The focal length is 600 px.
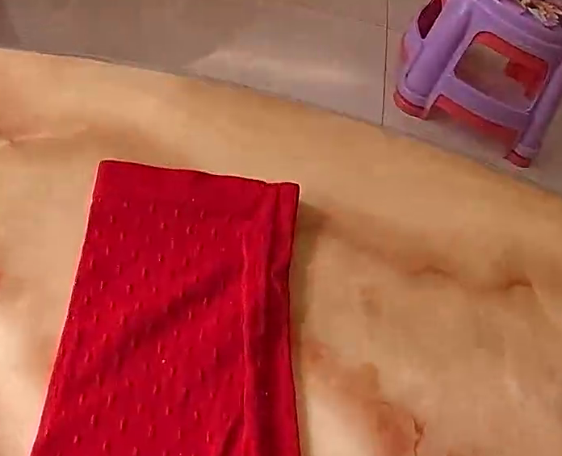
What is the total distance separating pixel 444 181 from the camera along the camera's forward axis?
1.173 ft

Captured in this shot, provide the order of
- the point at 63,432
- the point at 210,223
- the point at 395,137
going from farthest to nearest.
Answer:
the point at 395,137
the point at 210,223
the point at 63,432

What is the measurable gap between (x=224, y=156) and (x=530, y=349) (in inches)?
7.67

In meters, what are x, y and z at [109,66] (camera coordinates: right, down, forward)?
(-0.101, -0.103, 0.358)

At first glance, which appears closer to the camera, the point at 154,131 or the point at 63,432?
the point at 63,432

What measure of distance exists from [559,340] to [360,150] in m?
0.157

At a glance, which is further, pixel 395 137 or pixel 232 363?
pixel 395 137

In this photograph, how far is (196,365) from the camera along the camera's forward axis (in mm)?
256

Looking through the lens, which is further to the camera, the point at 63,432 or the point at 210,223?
the point at 210,223

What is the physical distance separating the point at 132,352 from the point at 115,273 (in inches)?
1.61

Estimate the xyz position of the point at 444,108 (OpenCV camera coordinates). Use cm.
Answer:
(30.7, -22.9, 109.0)

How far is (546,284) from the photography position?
333 millimetres

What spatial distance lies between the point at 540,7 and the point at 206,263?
3.018 ft

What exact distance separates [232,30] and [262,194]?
952 millimetres

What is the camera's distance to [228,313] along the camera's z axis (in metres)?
0.273

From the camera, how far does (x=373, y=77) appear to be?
117.7 cm

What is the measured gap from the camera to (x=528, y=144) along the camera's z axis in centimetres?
109.3

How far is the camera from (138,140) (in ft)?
1.065

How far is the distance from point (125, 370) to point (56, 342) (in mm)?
35

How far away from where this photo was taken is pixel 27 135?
315 mm

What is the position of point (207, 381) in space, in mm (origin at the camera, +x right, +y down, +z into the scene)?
(-31, 66, 253)

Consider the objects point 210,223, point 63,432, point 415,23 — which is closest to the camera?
point 63,432

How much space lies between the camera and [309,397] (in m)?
0.263
